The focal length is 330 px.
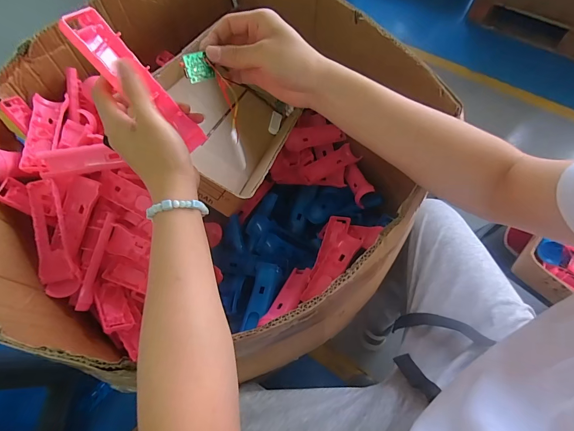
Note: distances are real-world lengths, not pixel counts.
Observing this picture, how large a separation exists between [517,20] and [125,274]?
75.03 inches

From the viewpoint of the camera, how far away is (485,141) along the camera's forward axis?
337mm

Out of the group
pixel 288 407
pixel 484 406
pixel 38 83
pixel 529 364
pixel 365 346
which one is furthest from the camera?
pixel 365 346

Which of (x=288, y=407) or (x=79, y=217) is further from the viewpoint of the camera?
(x=79, y=217)

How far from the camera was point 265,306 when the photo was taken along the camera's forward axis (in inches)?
22.12

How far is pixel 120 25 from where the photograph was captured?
633 millimetres

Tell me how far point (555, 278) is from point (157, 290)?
59.0cm

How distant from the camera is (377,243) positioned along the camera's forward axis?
34.5cm

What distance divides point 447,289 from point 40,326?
0.57 metres

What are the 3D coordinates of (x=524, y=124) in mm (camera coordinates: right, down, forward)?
(1203, -461, 1650)

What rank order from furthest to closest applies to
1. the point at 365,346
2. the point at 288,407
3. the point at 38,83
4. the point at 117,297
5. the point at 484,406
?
the point at 365,346 → the point at 38,83 → the point at 117,297 → the point at 288,407 → the point at 484,406

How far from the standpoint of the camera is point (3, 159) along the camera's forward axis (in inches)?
19.86

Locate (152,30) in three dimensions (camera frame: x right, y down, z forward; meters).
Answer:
(-0.279, -0.383, 0.672)

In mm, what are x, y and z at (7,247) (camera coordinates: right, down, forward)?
(-401, 45, 466)

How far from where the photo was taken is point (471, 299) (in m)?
0.49

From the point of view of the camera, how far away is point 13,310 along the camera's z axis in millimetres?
391

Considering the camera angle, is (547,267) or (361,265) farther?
(547,267)

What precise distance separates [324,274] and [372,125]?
1.012ft

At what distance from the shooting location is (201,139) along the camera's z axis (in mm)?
371

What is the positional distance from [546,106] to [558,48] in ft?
0.82

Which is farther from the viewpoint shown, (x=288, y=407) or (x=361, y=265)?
(x=288, y=407)

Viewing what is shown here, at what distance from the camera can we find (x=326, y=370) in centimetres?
96.9

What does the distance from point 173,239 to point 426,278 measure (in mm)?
433
